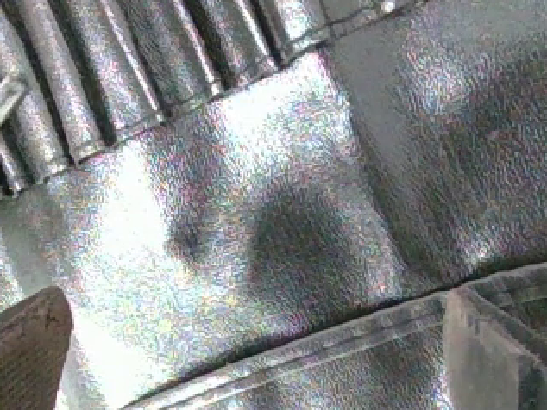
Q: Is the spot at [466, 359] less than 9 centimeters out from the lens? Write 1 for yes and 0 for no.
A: 0
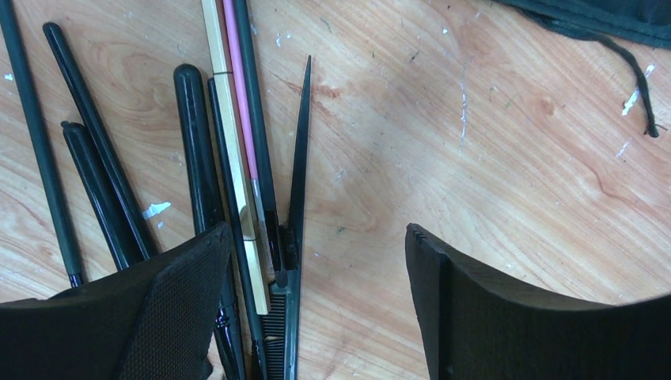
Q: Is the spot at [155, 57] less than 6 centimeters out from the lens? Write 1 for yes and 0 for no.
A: 0
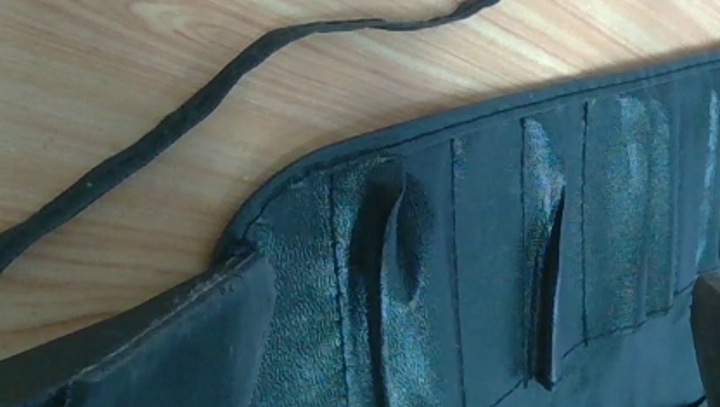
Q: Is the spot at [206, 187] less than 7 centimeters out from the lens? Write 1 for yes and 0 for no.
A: 0
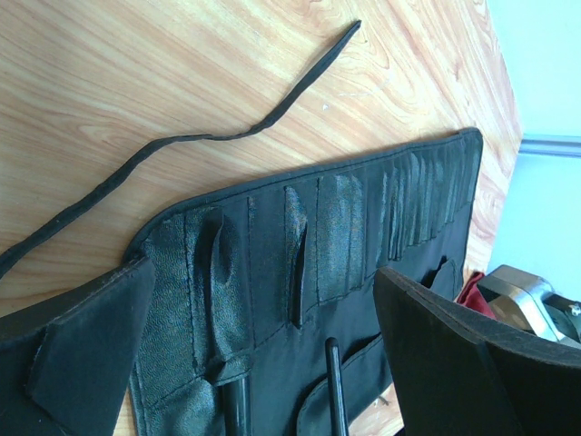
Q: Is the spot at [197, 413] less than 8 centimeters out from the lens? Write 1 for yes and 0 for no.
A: 0
